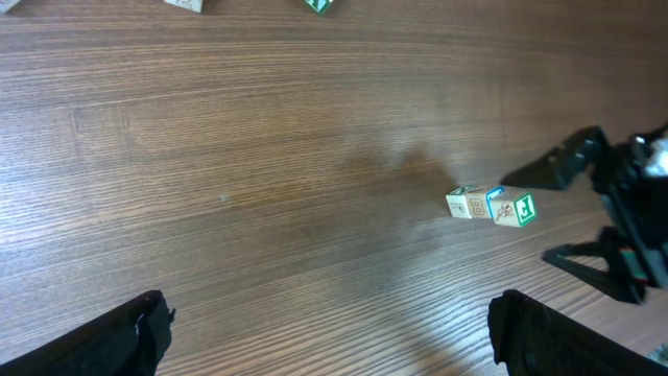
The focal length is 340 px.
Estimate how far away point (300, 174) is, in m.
0.342
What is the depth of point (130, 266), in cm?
28.2
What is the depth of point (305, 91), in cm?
34.6
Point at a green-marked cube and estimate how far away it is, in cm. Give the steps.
Location: (514, 205)
Opposite edges: (492, 207), (535, 207)
Size in pixels = 535 - 492 = 43 px
True size ~ 4.2 cm
Depth = focal length * true size / size in pixels = 340 * 4.2 / 43 = 33.2 cm
